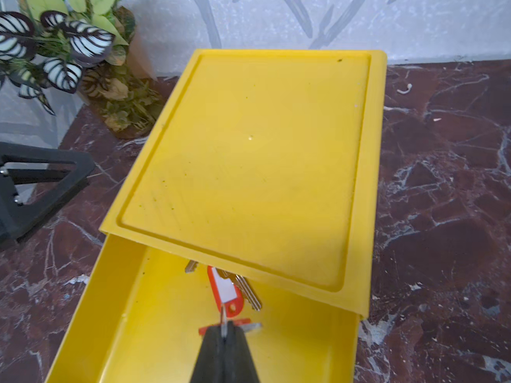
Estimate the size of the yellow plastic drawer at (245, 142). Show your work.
True span ≈ 18.2 cm
Edges: (161, 115), (377, 185)
Span in pixels = √((377 − 161)² + (185 − 115)²) = 227 px
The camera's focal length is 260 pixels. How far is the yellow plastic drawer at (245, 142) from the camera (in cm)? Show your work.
Distance = focal length × true span / span in pixels = 260 × 18.2 / 227 = 20.8 cm
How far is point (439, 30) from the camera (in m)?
0.478
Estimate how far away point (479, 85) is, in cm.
44.2
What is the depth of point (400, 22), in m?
0.482
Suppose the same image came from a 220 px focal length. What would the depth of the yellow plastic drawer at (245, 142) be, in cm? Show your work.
Distance = focal length × true span / span in pixels = 220 × 18.2 / 227 = 17.6 cm
